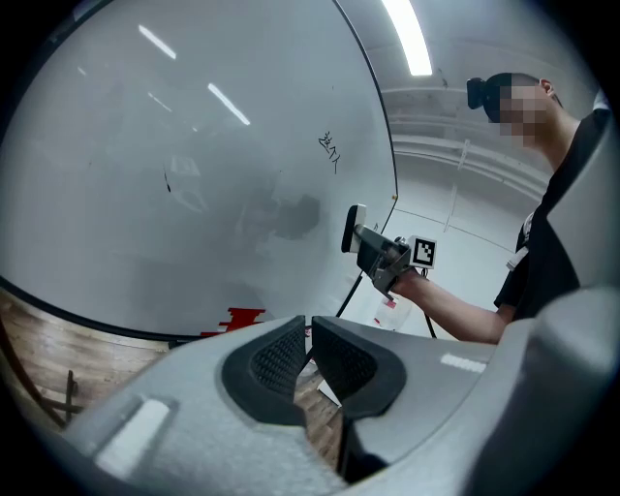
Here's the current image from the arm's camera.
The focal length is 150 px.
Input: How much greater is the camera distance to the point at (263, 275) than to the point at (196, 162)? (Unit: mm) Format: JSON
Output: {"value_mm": 168}
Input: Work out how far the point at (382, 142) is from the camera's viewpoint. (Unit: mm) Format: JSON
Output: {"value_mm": 501}
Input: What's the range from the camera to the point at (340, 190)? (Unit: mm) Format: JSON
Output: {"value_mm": 410}
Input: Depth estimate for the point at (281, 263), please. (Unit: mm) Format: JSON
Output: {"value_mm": 351}
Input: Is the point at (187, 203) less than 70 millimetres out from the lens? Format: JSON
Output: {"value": false}
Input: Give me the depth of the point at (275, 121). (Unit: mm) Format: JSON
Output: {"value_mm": 207}
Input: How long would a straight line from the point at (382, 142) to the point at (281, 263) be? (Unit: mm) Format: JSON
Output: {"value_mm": 622}
